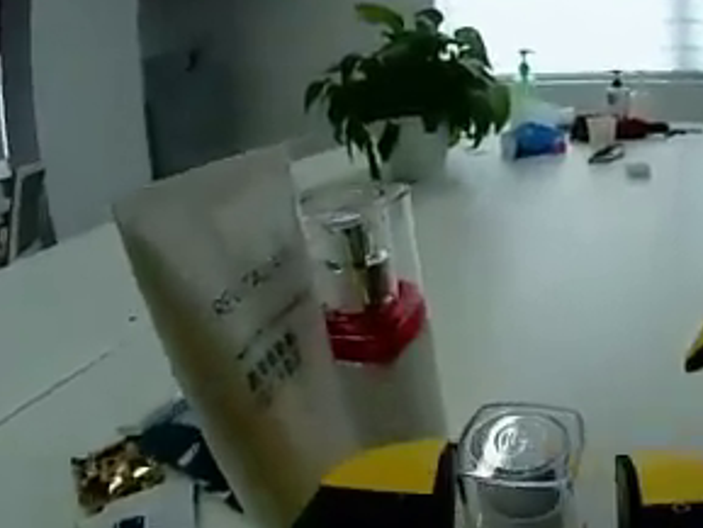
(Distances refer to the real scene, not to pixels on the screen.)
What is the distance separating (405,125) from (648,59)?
5.384ft

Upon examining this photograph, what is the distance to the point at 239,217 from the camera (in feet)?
0.373

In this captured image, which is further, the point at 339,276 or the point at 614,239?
the point at 614,239

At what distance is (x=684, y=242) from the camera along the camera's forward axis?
486 mm

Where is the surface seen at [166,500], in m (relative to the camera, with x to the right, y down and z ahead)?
(-0.120, 0.137, 0.272)

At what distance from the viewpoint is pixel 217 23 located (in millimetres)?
3137

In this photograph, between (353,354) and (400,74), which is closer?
(353,354)

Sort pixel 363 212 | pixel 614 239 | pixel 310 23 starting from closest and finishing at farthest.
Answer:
pixel 363 212, pixel 614 239, pixel 310 23

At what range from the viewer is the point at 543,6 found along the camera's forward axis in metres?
2.049

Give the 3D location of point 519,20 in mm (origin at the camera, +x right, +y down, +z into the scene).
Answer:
(736, -1152, 2138)

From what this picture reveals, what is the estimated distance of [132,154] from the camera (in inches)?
112.45

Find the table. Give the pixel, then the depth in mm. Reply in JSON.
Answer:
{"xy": [577, 273], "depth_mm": 468}

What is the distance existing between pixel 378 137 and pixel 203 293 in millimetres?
872

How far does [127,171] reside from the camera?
9.328 feet

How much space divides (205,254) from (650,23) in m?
2.378

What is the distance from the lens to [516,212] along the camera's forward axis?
69.7 cm

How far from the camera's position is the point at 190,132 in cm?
356.9

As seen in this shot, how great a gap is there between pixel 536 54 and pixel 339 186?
1.614 m
